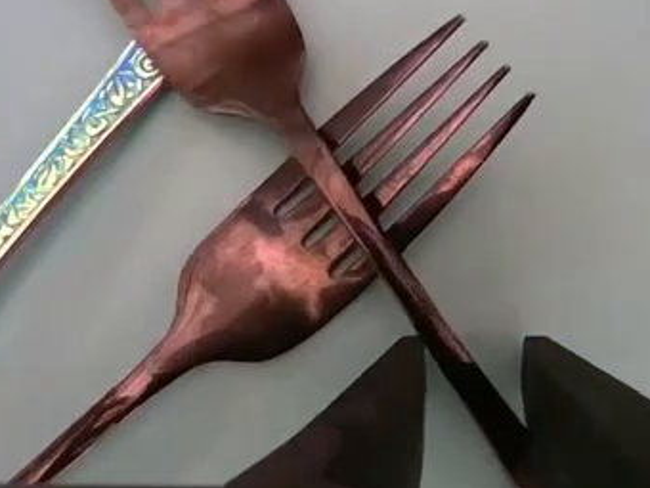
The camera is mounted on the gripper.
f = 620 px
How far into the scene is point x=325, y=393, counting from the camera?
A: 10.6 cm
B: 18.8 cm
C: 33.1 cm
A
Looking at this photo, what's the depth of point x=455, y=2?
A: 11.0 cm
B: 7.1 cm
A
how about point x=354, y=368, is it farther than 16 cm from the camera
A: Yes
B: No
B
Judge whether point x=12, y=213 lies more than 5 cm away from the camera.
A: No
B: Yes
B
